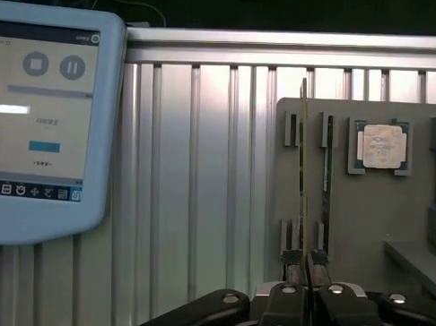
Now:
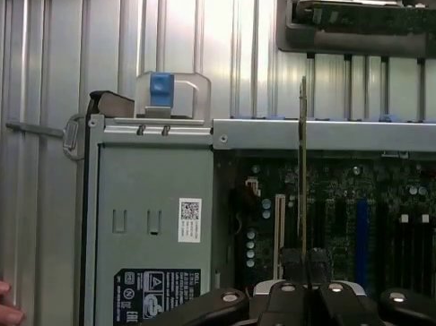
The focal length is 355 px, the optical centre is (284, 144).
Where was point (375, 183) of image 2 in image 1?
out of view
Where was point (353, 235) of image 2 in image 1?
out of view
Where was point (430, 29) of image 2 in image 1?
hidden
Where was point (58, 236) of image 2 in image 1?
out of view
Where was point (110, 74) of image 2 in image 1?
out of view
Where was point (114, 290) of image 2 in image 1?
out of view
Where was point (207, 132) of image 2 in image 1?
out of view
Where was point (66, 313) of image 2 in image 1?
out of view
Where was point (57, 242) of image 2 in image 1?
out of view
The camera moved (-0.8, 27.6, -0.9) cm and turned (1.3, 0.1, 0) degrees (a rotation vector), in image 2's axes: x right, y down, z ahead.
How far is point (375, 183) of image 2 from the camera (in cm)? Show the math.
In image 1: out of view, so can't triangulate
Estimated depth ≈ 35.6 cm
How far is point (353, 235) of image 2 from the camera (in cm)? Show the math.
In image 1: out of view, so can't triangulate
Estimated depth ≈ 35.4 cm
